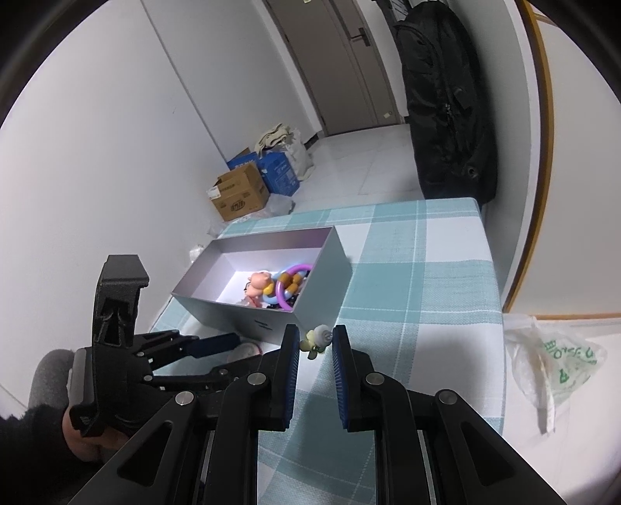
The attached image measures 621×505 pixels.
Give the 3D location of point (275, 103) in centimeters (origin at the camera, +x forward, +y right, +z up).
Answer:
(168.5, -35.1, 143.9)

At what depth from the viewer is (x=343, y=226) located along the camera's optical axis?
32.2 centimetres

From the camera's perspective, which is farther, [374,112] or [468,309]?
[374,112]

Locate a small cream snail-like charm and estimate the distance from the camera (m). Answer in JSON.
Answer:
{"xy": [317, 337], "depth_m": 0.119}

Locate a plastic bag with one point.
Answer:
(551,361)

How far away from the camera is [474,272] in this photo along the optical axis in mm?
189

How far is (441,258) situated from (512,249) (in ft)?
0.69

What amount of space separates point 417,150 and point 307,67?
2.25m

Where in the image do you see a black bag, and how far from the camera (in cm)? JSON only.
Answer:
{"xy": [446, 97], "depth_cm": 26.1}

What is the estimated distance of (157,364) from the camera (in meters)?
0.17

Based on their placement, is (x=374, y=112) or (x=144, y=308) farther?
(x=374, y=112)

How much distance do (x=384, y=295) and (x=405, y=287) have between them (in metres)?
0.02

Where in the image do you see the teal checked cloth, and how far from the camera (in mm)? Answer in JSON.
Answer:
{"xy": [419, 280], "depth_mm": 212}

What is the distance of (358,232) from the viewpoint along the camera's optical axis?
0.980 feet

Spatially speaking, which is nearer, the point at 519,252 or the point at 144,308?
the point at 519,252

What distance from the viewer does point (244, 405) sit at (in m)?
0.06

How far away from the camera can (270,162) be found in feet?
4.27

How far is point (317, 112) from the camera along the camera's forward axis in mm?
2127

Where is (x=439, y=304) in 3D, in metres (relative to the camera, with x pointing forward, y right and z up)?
(0.185, 0.106, -0.030)

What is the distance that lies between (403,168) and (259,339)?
1.37 metres

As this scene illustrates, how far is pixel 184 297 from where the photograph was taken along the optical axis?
0.23 meters
